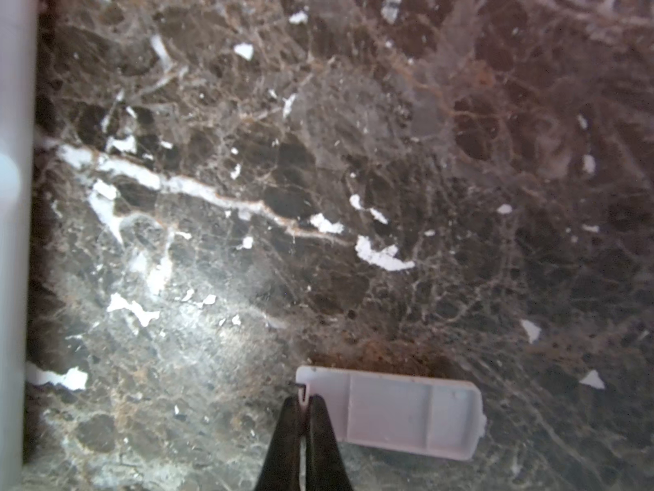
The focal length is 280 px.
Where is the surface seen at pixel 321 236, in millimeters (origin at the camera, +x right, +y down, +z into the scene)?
(-2, -3, 97)

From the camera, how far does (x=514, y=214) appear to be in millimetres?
100

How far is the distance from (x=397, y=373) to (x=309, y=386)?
0.106 feet

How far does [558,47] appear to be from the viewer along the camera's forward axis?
3.80 inches

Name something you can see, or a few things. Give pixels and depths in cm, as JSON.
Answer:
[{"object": "short white battery cover", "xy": [391, 413], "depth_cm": 9.9}]

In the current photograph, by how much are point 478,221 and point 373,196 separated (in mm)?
36

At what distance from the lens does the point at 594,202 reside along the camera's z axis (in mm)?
101

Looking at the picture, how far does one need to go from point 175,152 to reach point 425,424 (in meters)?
0.126

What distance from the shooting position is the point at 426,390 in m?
0.100

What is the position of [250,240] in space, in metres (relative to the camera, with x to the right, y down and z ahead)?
(-0.028, -0.001, 0.096)

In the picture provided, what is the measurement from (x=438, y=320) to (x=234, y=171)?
87 mm

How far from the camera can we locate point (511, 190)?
0.326ft

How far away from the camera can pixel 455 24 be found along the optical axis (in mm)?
94

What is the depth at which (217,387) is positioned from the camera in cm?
10.0

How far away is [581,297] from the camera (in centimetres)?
10.3
